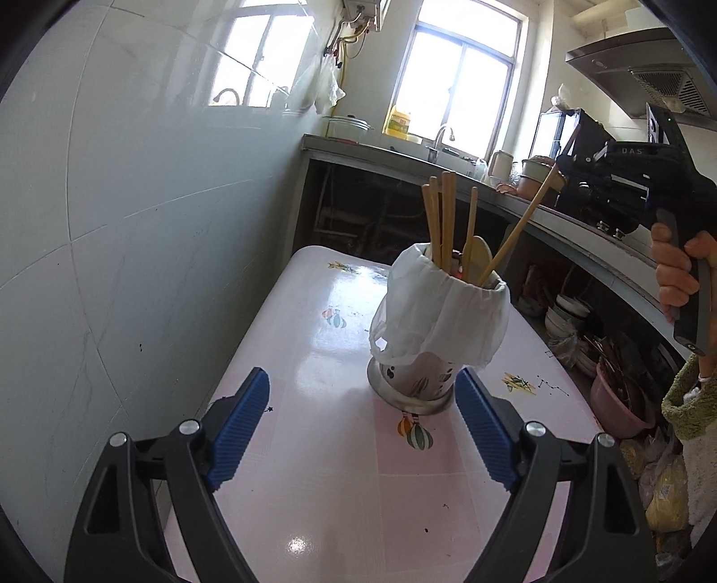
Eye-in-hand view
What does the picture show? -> A gripper faces a kitchen table where a holder covered in a white bag contains wooden sticks, while a hand on the right holds another black device.
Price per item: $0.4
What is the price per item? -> $0.4
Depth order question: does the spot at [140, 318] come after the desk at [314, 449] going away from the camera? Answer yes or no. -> Yes.
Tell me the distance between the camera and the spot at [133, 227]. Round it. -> The depth is 30 cm.
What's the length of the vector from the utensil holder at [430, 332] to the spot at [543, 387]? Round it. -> 32 cm
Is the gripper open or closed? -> The gripper is open.
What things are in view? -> Table, utensil holder, wooden sticks, white bag, window, faucet, counter, range hood, pink basin, hand, grippers
